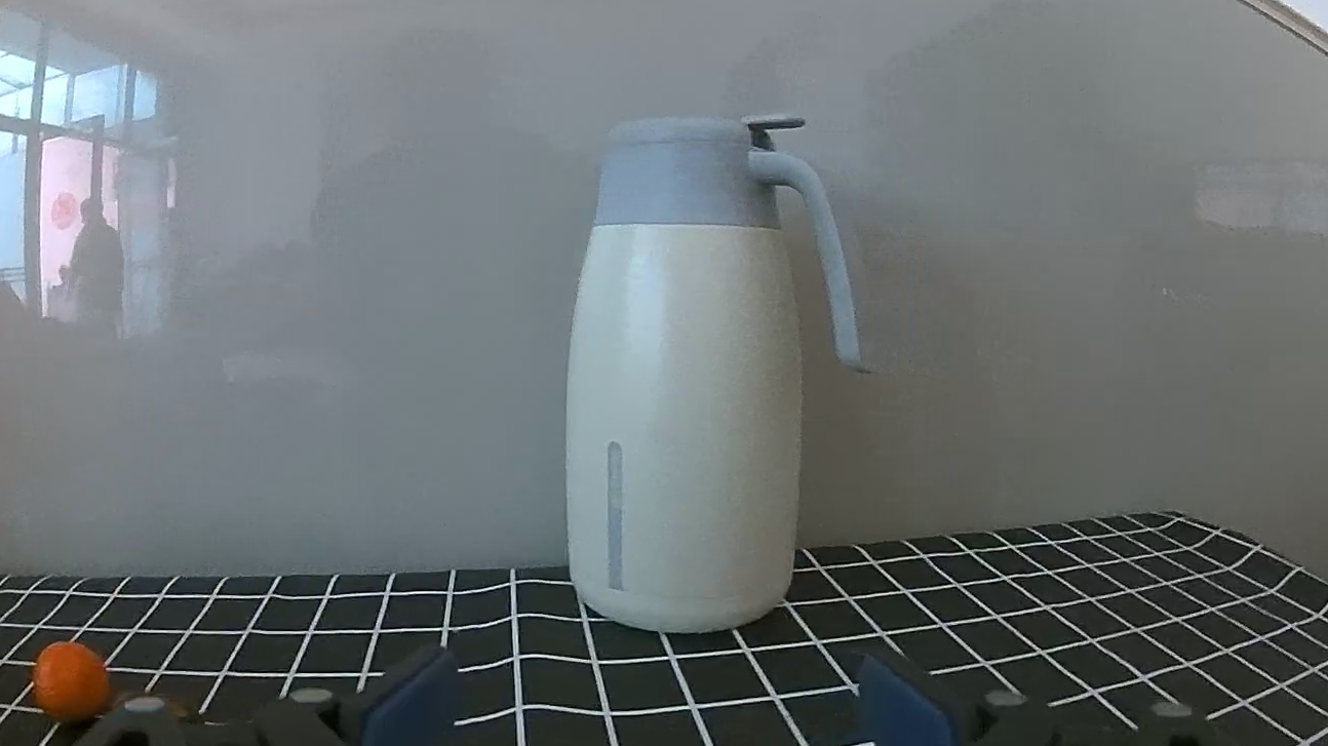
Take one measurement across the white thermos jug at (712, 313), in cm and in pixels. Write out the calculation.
Actual span: about 25.8 cm
Endpoints: (712, 119), (712, 630)
Span in the image = 630 - 119 = 511 px
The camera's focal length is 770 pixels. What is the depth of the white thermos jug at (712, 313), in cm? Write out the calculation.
Depth = focal length * actual span / span in the image = 770 * 25.8 / 511 = 38.9 cm
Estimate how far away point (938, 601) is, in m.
0.436
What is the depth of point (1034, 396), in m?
0.546
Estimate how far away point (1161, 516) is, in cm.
58.1
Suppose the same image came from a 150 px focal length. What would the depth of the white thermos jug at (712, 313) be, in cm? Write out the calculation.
Depth = focal length * actual span / span in the image = 150 * 25.8 / 511 = 7.6 cm
